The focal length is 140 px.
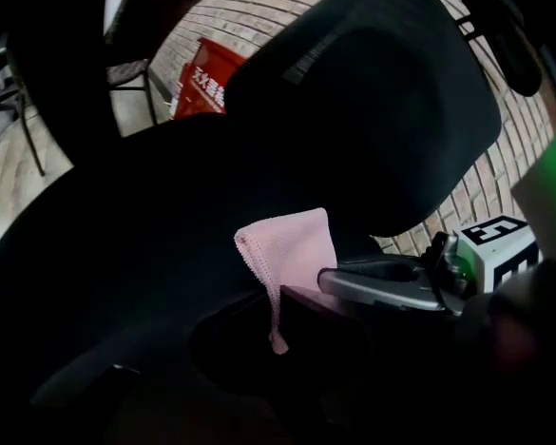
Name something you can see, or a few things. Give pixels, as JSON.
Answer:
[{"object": "red sign", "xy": [206, 82]}, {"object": "brick wall", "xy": [281, 4]}]

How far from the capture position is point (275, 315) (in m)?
0.10

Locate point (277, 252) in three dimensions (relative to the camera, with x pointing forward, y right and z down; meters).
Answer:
(0.107, -0.001, 0.023)

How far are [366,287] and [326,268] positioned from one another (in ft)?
0.15

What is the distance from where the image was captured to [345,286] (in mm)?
109

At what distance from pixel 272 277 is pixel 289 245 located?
3.0 cm

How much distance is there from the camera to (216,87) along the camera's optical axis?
29.3 centimetres

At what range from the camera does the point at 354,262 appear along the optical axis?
0.14 metres

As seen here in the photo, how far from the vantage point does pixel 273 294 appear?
95 millimetres

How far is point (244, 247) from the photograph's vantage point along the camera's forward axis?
94mm

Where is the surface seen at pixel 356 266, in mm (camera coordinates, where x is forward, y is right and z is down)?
(136, 82, 46)

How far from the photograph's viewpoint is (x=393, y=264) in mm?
124

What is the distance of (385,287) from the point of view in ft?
0.30

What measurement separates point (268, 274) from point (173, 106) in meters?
0.83

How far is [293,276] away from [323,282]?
37 mm
